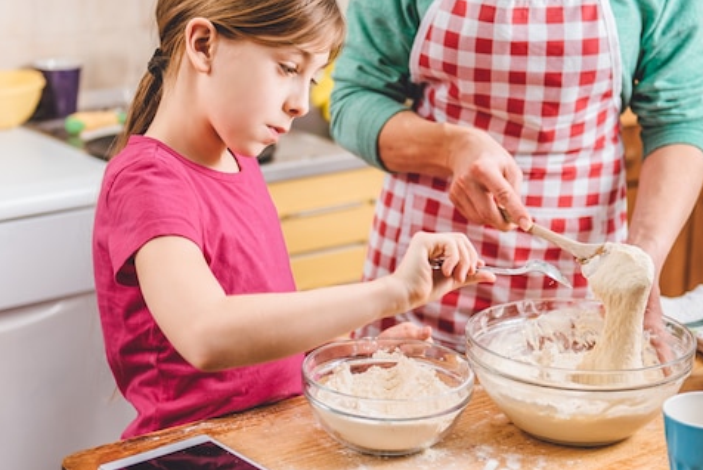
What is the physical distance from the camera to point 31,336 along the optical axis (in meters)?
2.27

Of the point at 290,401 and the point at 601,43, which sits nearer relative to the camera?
the point at 290,401

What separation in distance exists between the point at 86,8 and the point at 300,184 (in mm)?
747

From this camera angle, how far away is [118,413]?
2.39 metres

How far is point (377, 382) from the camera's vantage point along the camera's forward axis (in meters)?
1.32

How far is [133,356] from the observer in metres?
1.40

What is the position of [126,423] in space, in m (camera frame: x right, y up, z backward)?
(-0.46, -0.38, -2.43)

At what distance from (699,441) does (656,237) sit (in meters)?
0.52

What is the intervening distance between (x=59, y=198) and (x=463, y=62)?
93cm

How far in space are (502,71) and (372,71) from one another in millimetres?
198

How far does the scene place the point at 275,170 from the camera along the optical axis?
8.30 feet

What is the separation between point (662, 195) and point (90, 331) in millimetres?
1207

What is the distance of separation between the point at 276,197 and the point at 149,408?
3.98ft

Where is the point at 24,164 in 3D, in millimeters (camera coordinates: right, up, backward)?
(-660, 141, -2406)

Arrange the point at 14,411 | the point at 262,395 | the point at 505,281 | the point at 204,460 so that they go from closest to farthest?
the point at 204,460 → the point at 262,395 → the point at 505,281 → the point at 14,411

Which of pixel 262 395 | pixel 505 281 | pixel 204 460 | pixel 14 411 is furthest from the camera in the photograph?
pixel 14 411

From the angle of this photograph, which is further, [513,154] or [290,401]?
[513,154]

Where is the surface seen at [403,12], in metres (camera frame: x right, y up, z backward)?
(0.08, 0.32, -1.70)

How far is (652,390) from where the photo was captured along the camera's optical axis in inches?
48.2

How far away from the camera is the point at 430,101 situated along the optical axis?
1.75m

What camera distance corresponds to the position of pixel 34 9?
2.81 m

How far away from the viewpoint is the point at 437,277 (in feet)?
4.12

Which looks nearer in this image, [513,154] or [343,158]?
[513,154]
